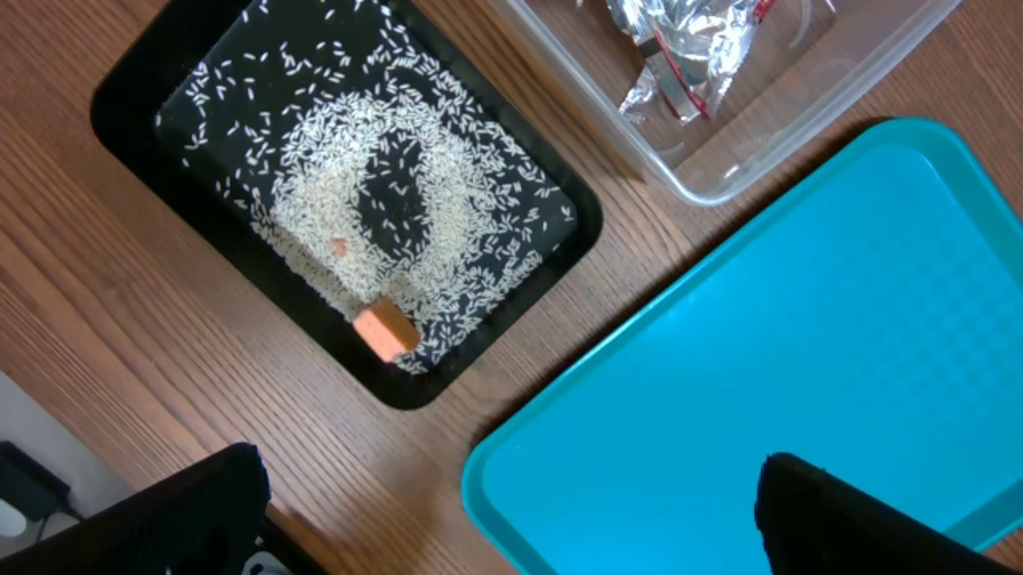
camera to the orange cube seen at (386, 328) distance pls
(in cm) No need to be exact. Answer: 32 centimetres.
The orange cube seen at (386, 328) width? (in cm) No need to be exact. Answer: 4 centimetres.
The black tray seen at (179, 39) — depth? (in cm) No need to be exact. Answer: 31 centimetres.
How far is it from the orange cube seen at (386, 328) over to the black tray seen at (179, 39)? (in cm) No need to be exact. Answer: 21 centimetres.
